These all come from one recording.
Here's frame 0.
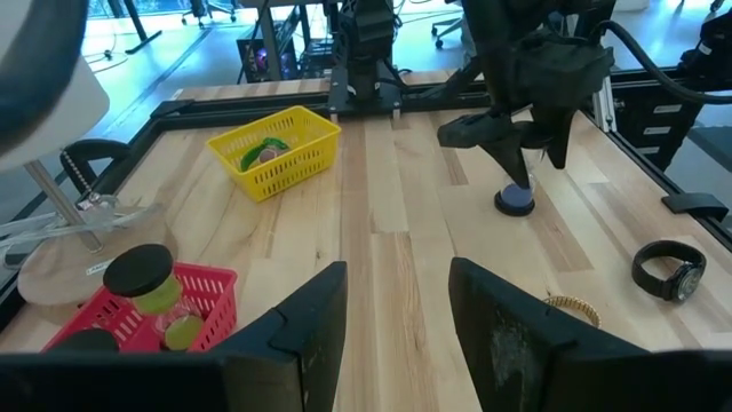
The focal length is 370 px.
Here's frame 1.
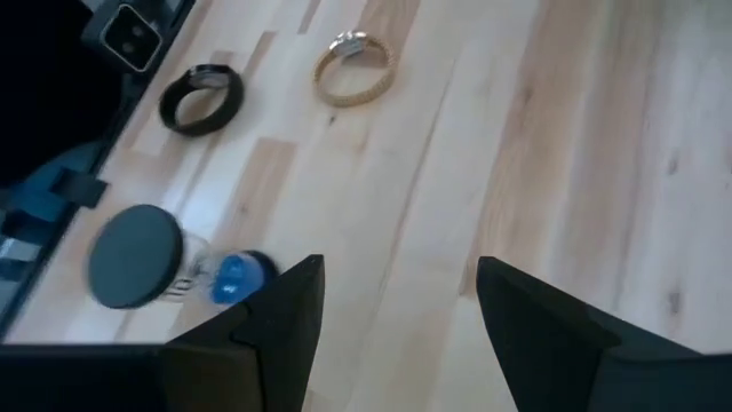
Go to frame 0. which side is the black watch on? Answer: Right
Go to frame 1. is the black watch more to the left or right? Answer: Left
